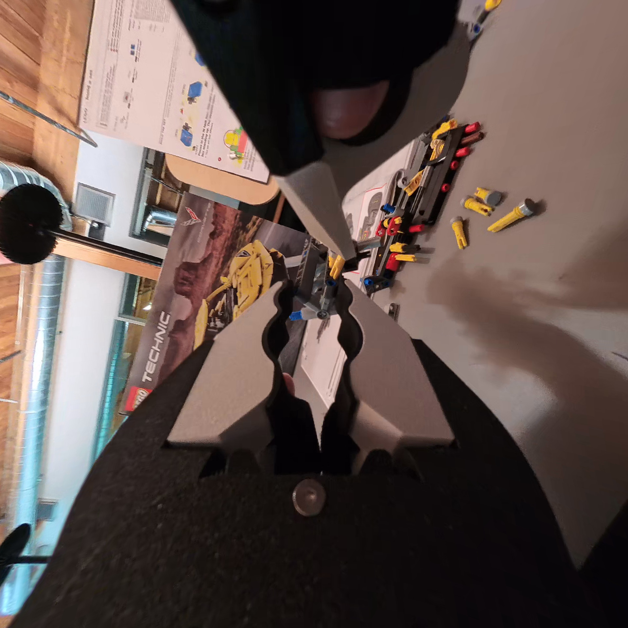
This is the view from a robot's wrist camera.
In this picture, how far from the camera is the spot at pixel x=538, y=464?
100 mm
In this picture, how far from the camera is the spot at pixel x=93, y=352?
3654 mm
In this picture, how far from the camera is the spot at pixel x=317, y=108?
62 mm
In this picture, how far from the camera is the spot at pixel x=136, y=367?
428 mm
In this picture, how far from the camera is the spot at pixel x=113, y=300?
3564 mm
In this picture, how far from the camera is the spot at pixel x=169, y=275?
439 mm
